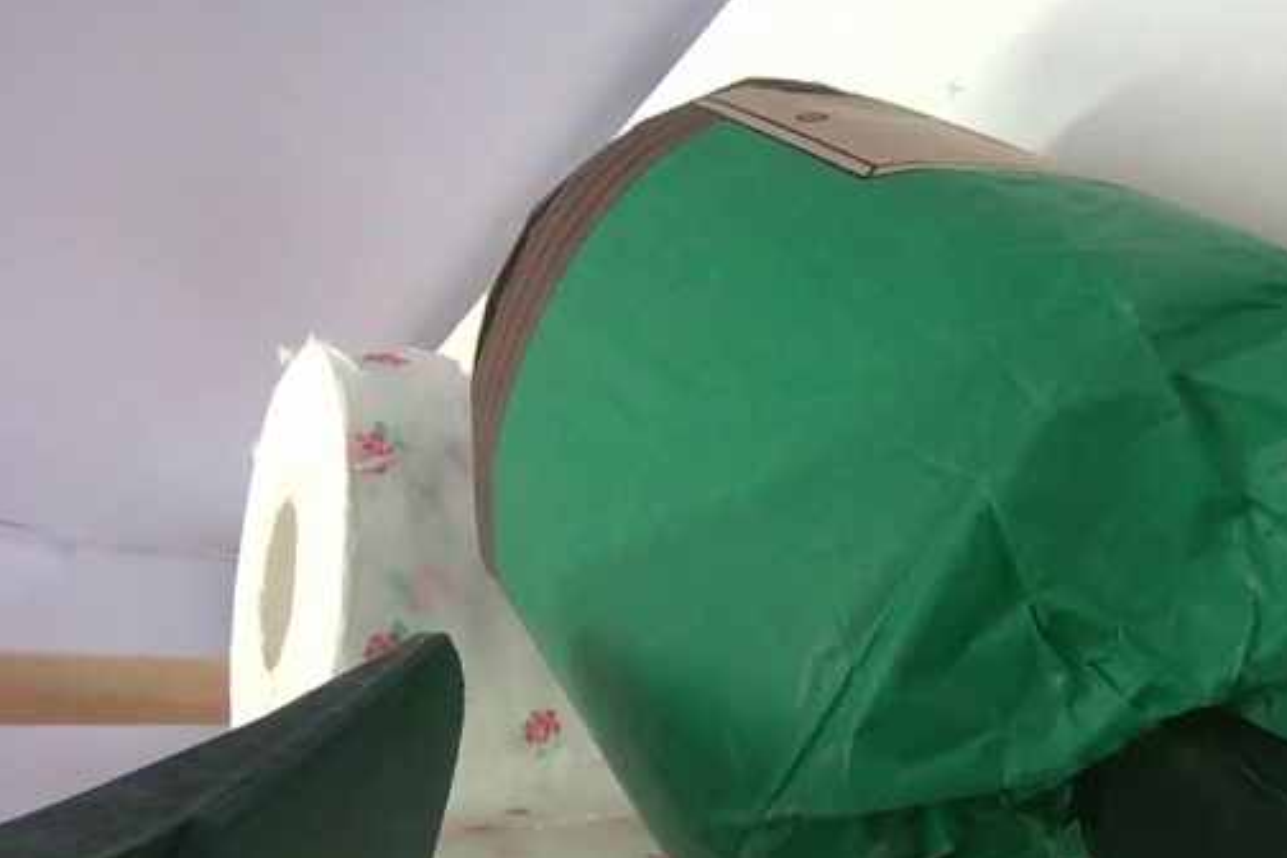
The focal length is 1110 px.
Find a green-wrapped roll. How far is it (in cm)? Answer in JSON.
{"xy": [984, 473], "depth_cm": 10.9}
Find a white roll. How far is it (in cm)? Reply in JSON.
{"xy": [358, 568], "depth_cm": 21.5}
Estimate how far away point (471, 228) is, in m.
0.46
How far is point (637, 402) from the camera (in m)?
0.15
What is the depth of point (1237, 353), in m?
0.11
